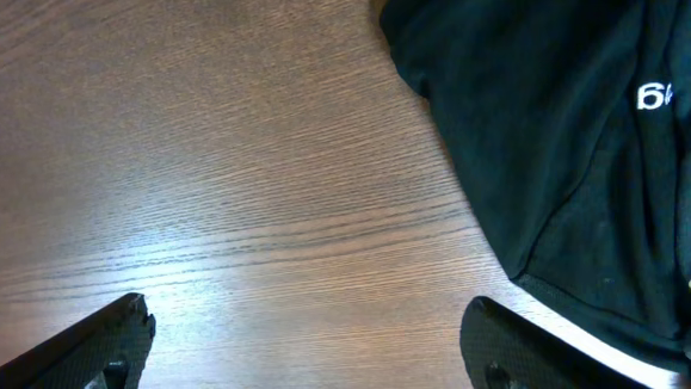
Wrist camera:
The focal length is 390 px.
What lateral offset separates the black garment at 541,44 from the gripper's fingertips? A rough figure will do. Around 10 cm right.
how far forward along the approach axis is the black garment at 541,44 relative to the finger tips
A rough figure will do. Looks like 9 cm.
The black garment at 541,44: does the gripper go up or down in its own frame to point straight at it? It's up in the gripper's frame.
